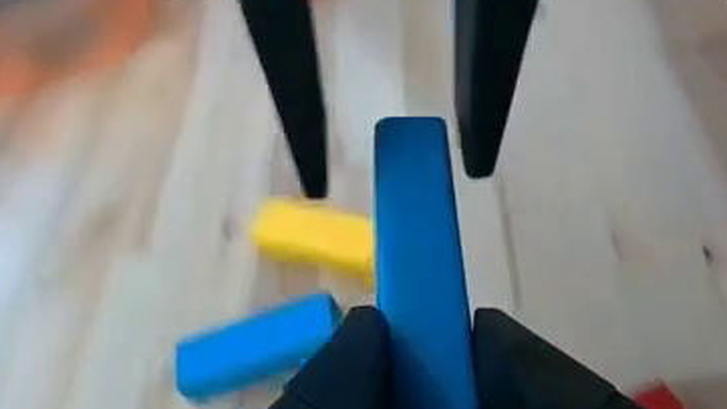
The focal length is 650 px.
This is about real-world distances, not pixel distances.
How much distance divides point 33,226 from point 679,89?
383mm

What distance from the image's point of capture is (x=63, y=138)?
47.5 cm

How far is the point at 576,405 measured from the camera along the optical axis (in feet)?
0.229

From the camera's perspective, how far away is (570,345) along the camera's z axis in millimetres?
247

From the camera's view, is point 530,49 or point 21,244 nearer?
point 530,49

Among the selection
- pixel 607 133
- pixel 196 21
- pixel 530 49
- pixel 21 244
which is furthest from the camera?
pixel 196 21

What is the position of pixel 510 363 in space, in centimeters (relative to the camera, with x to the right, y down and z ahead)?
(1.9, 2.0, 8.2)

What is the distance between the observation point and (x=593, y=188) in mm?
290

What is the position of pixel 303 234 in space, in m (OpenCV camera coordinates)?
(-0.029, 0.015, 0.311)

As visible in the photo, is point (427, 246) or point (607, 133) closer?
point (427, 246)

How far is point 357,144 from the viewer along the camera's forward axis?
363 mm

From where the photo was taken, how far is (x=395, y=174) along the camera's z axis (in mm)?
125

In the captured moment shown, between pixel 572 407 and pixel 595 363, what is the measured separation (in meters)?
0.185

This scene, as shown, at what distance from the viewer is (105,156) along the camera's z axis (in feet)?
1.450

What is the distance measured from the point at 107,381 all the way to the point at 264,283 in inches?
3.51

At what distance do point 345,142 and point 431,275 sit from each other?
263mm

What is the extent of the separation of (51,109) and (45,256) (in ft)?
0.543

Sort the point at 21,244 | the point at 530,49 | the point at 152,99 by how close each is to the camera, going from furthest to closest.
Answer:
the point at 152,99
the point at 21,244
the point at 530,49

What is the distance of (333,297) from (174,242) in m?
0.119

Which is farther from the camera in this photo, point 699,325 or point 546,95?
point 546,95

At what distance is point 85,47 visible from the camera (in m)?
0.517

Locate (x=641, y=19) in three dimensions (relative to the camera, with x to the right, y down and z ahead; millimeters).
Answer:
(149, -99, 350)

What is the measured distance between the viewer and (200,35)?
50.3 centimetres
